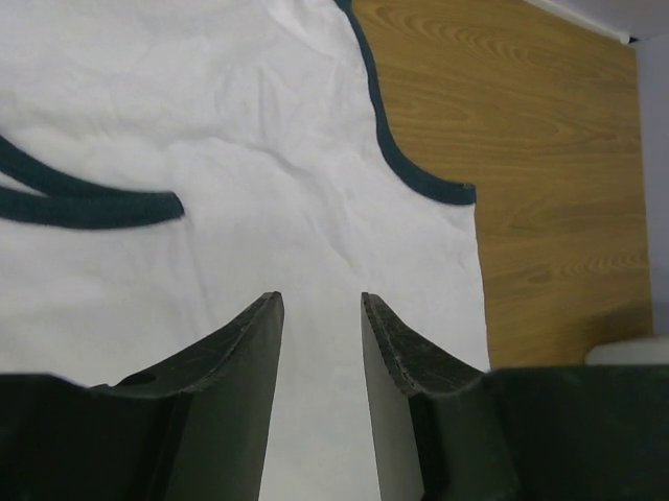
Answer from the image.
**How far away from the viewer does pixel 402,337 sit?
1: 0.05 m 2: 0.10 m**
2

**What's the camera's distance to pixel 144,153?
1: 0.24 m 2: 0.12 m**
1

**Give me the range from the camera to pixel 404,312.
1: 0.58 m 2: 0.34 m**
2

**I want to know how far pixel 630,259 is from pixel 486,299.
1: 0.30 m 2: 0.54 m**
1

